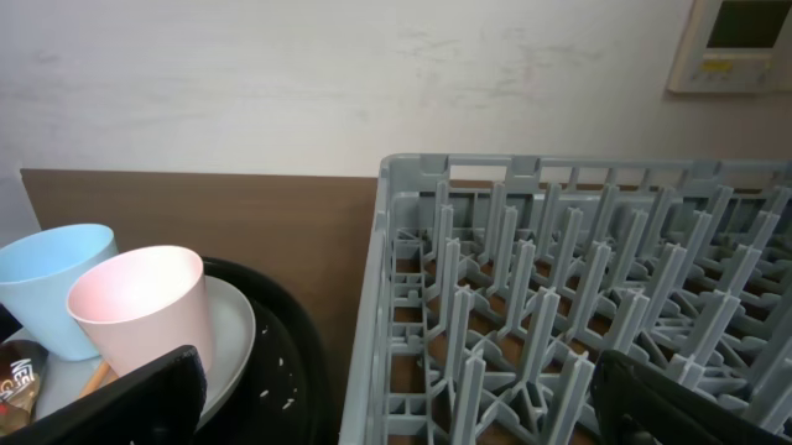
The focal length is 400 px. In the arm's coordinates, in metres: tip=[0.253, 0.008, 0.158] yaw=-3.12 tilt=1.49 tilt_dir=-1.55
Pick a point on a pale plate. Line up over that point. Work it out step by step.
Pale plate: pixel (67, 376)
Going straight down, the gripper lands: below the image
Gap right in the image ≈ -0.234 m
Gap up in the image ≈ 0.130 m
Image right, in the arm's axes = (cos(yaw), sin(yaw)) = (cos(-3.12), sin(-3.12)) = (-1.000, -0.022)
Image up, in the arm's axes = (-sin(yaw), cos(yaw)) = (0.022, -1.000)
Move = gap right × image right + gap up × image up = -0.234 × (-1.000, -0.022) + 0.130 × (0.022, -1.000) = (0.237, -0.125) m
Target = tip + move = (0.253, 0.008) + (0.237, -0.125) = (0.490, -0.117) m
Distance to move = √(0.237² + (-0.125)²) = 0.268 m
Already lined up (within 0.02 m)? 0.268 ≥ 0.02, so no
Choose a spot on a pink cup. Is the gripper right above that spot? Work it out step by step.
Pink cup: pixel (139, 302)
Going straight down, the gripper lands: below the image
Gap right in the image ≈ -0.181 m
Gap up in the image ≈ 0.154 m
Image right, in the arm's axes = (cos(yaw), sin(yaw)) = (cos(-3.12), sin(-3.12)) = (-1.000, -0.022)
Image up, in the arm's axes = (-sin(yaw), cos(yaw)) = (0.022, -1.000)
Move = gap right × image right + gap up × image up = -0.181 × (-1.000, -0.022) + 0.154 × (0.022, -1.000) = (0.184, -0.150) m
Target = tip + move = (0.253, 0.008) + (0.184, -0.150) = (0.437, -0.142) m
Distance to move = √(0.184² + (-0.150)²) = 0.237 m
Lined up (within 0.02 m)? 0.237 ≥ 0.02, so no
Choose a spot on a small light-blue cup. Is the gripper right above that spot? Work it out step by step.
Small light-blue cup: pixel (45, 260)
Going straight down, the gripper lands: below the image
Gap right in the image ≈ -0.264 m
Gap up in the image ≈ 0.183 m
Image right, in the arm's axes = (cos(yaw), sin(yaw)) = (cos(-3.12), sin(-3.12)) = (-1.000, -0.022)
Image up, in the arm's axes = (-sin(yaw), cos(yaw)) = (0.022, -1.000)
Move = gap right × image right + gap up × image up = -0.264 × (-1.000, -0.022) + 0.183 × (0.022, -1.000) = (0.268, -0.177) m
Target = tip + move = (0.253, 0.008) + (0.268, -0.177) = (0.521, -0.169) m
Distance to move = √(0.268² + (-0.177)²) = 0.321 m
Lined up (within 0.02 m)? 0.321 ≥ 0.02, so no
